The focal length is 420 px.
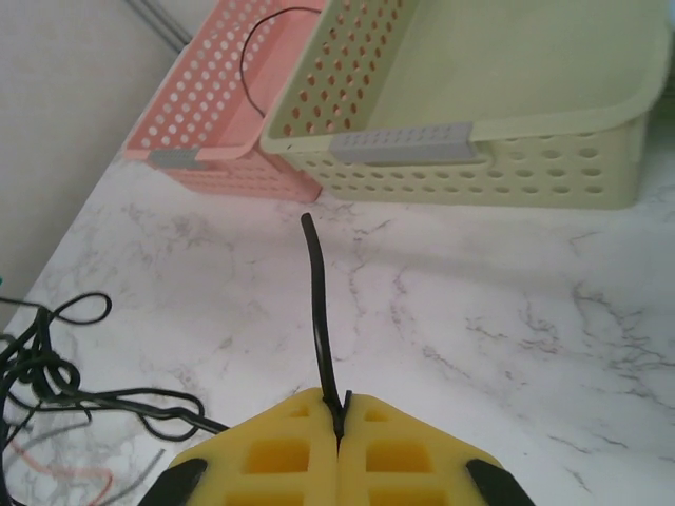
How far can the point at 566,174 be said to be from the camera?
0.637 ft

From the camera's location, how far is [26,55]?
62.2 centimetres

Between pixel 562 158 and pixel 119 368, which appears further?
pixel 119 368

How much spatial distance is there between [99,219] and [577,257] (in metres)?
0.60

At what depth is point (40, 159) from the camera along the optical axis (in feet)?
2.13

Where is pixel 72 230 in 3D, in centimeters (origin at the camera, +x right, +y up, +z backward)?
(-40.3, 3.9, -62.8)

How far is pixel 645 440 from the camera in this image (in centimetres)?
16.7

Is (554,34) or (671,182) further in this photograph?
(554,34)

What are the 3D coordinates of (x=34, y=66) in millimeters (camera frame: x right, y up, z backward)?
(-463, 289, -630)

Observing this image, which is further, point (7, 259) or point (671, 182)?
point (7, 259)

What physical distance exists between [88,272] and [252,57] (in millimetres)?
339

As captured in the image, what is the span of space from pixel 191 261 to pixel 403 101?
0.25m

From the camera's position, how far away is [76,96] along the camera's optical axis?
2.220 ft

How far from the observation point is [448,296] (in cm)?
24.2

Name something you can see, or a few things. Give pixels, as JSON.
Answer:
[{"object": "black cable", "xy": [317, 306]}]

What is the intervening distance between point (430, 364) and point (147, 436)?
24.1cm

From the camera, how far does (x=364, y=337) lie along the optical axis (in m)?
0.26

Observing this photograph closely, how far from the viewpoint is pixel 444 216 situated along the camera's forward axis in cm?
26.9
